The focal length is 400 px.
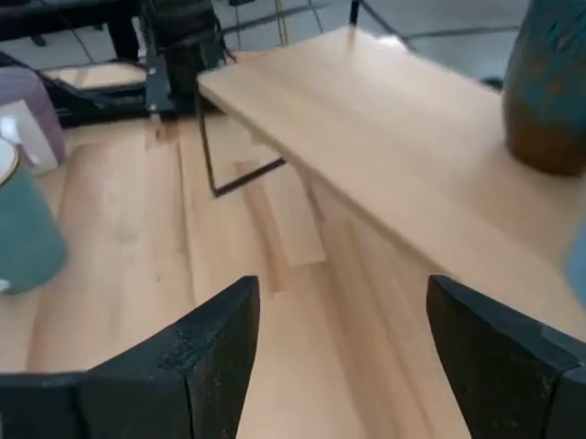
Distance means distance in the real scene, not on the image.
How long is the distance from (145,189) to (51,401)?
0.468 meters

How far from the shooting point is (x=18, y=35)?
732 mm

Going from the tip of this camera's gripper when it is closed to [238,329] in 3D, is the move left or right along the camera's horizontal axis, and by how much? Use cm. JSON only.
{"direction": "left", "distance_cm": 2.7}

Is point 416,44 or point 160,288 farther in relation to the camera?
point 416,44

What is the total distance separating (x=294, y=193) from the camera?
1.535 ft

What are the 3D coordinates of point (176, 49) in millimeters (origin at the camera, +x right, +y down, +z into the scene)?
(-151, -222, 521)

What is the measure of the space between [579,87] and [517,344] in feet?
0.677

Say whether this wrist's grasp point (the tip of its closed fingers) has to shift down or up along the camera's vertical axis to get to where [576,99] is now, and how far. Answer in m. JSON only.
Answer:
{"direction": "up", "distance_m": 0.086}

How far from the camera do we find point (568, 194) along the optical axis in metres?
0.253

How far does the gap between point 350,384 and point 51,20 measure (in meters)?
0.819

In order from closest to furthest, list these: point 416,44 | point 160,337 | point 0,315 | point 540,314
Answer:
point 160,337 < point 540,314 < point 0,315 < point 416,44

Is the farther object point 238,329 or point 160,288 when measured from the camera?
point 160,288

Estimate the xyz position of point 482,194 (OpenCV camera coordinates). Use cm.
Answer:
(12.5, -1.6, 25.4)

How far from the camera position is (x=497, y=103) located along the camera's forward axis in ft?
1.079

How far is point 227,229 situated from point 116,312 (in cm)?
13.4

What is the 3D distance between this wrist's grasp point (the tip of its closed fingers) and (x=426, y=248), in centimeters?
13.2

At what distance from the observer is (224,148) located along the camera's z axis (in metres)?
0.527

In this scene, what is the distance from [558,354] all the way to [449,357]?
3.2cm

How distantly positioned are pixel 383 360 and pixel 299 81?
10.01 inches

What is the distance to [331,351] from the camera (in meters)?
0.333

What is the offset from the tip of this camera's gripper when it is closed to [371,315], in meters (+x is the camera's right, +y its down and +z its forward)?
(0.057, 0.068, 0.248)

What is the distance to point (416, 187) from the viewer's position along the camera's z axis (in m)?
0.259

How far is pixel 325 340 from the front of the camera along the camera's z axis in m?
0.340

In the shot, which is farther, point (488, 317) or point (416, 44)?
point (416, 44)

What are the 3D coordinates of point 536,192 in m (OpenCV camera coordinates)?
(0.163, -0.018, 0.255)

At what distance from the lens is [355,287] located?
377 millimetres

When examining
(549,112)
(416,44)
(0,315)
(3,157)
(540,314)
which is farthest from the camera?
(416,44)
